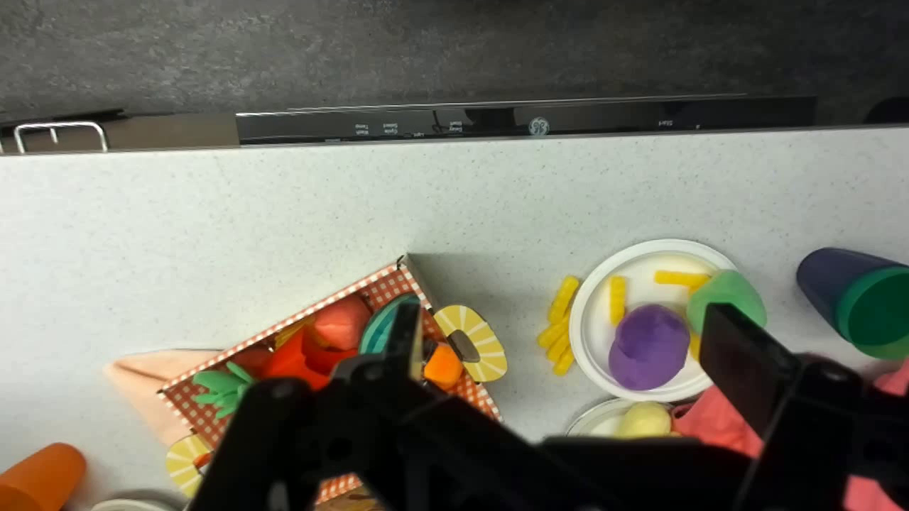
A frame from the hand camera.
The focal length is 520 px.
Given the purple toy at (648,352), is the white plate at (686,256) down or up from it in the picture?
1: down
2: up
Answer: 2
where is the green toy at (225,384) relative to the white plate at (686,256) in camera left/right, up/down, forward/back terms?
1: left: 0.423 m, up: 0.114 m and back: 0.027 m
2: left: 0.423 m, down: 0.114 m and back: 0.027 m
3: right: 0.423 m, up: 0.114 m and back: 0.027 m
4: right: 0.423 m, down: 0.114 m and back: 0.027 m
Answer: 2
In image coordinates, is the purple toy at (648,352) located right or left of the green toy at (225,384)?
1: right
2: left
Answer: 1
